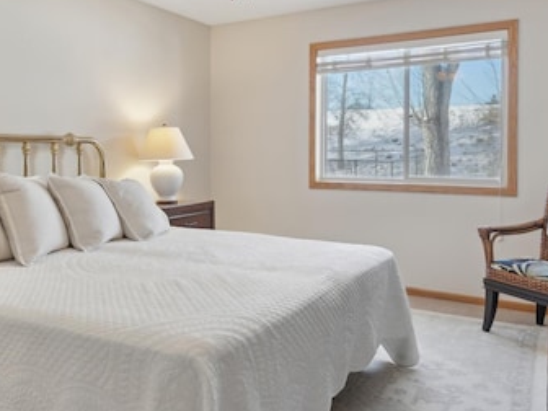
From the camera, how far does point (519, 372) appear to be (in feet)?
10.5

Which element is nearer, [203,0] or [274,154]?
[203,0]

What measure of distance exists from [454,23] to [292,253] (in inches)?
102

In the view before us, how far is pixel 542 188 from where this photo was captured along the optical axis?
4278mm

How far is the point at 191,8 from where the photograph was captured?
458 centimetres

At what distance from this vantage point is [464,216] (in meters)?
4.51

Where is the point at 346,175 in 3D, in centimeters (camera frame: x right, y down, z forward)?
(61, -28, 498)

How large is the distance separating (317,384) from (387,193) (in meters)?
2.83

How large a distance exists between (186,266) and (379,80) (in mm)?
2946

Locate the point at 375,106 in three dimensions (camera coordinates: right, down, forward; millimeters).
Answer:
(837, -848, 4833)

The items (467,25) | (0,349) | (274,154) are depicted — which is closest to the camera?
(0,349)

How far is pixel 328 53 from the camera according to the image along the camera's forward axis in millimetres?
4820

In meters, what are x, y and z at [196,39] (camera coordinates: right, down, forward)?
(-0.74, -1.57, 5.06)

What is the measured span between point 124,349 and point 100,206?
5.09 ft

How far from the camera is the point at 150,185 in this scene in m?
4.50

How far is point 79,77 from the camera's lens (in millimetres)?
3718

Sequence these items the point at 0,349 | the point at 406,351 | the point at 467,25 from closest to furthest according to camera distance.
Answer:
1. the point at 0,349
2. the point at 406,351
3. the point at 467,25

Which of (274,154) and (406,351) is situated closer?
(406,351)

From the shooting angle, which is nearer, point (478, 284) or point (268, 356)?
point (268, 356)

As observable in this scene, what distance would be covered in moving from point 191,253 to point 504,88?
2811 millimetres

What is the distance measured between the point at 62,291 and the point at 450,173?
343 centimetres

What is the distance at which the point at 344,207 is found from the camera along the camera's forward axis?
4.88m

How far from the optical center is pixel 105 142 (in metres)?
4.02
